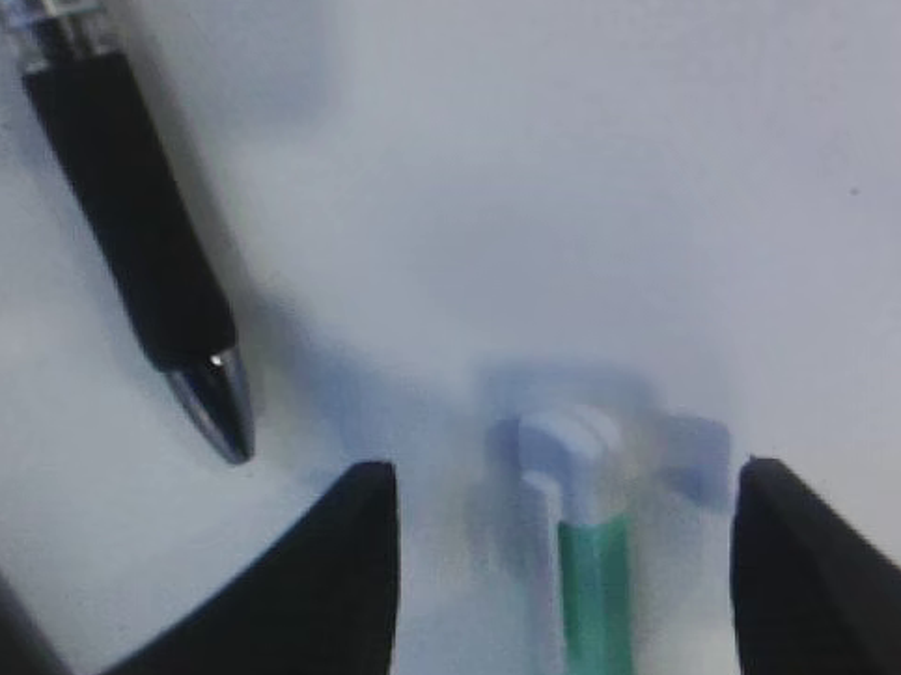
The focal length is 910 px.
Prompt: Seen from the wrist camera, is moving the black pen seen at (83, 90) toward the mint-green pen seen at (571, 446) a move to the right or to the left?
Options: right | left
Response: right

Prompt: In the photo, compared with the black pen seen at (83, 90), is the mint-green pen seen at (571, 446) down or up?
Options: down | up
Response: down

